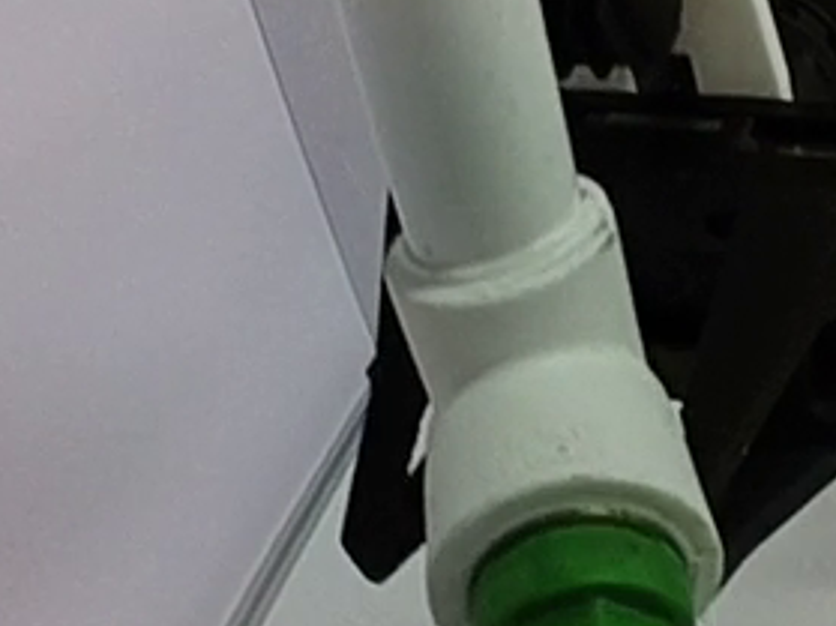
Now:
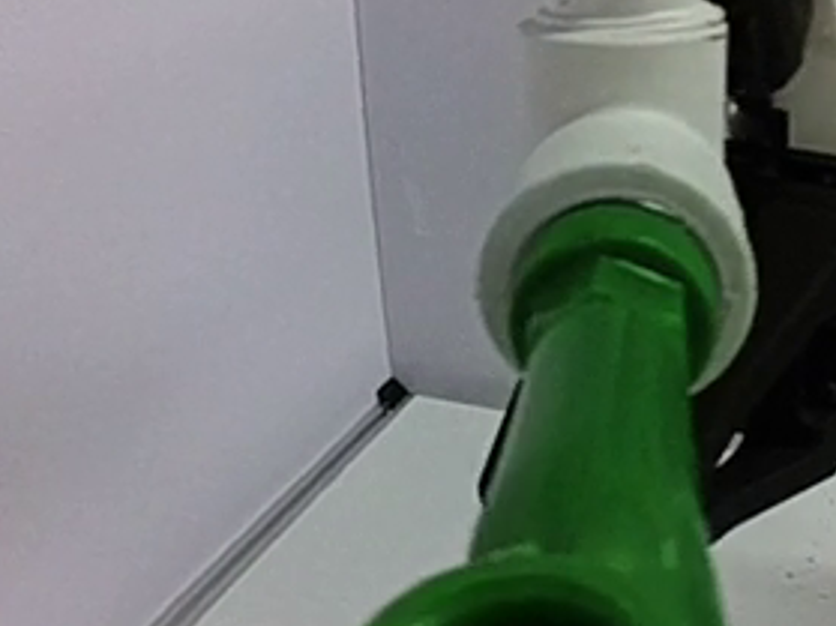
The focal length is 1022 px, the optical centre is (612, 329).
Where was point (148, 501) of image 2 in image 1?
[162, 554]
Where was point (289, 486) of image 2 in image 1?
[298, 491]
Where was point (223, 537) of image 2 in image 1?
[245, 562]
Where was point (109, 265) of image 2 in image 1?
[61, 340]
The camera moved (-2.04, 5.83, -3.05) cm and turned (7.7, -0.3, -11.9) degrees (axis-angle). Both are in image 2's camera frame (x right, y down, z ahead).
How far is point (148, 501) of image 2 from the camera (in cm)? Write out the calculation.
In image 1: (162, 554)
Lens distortion: too large to triangulate
Estimated depth ≈ 71.2 cm
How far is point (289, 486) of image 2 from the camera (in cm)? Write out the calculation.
In image 1: (298, 491)
Lens distortion: too large to triangulate
Estimated depth ≈ 88.6 cm
